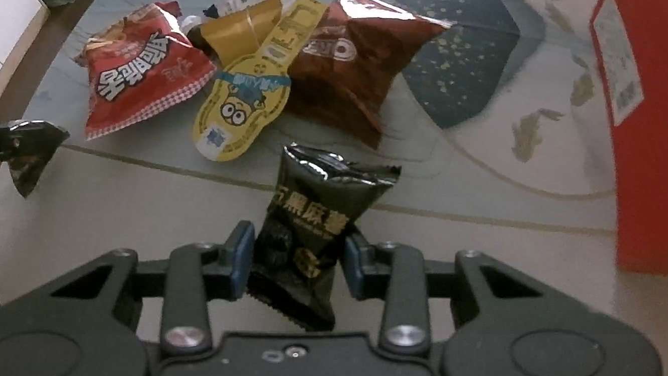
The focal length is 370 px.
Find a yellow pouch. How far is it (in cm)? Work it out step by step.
Location: (240, 30)
Endpoints: (211, 46), (281, 11)
Apparent size = √((281 − 211)² + (46 − 11)²) = 78 px
Real size ≈ 5.1 cm
Distance = focal length × real size / apparent size = 370 × 5.1 / 78 = 24.2 cm
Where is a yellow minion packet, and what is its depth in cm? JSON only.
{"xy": [244, 95], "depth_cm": 22.6}
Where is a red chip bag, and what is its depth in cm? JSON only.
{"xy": [138, 71], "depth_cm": 24.0}
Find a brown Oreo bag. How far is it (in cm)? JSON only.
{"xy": [355, 60], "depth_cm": 19.0}
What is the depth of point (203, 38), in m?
0.241
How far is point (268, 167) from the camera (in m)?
0.221
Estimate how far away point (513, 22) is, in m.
0.245
